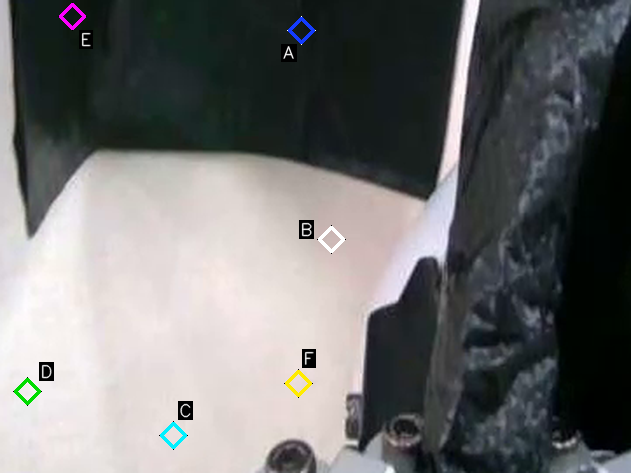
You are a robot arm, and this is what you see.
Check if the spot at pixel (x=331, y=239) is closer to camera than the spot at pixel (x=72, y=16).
No
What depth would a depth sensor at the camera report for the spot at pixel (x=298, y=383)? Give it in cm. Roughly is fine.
About 47 cm
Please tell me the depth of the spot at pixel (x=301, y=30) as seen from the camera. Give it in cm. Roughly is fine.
About 35 cm
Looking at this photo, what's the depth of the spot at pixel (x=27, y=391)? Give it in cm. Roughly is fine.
About 41 cm
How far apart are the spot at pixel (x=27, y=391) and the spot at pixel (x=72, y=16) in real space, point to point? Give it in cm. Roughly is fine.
About 21 cm
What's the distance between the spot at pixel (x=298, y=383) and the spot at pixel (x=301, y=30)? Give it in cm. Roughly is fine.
About 22 cm
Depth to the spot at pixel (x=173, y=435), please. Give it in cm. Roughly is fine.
About 45 cm
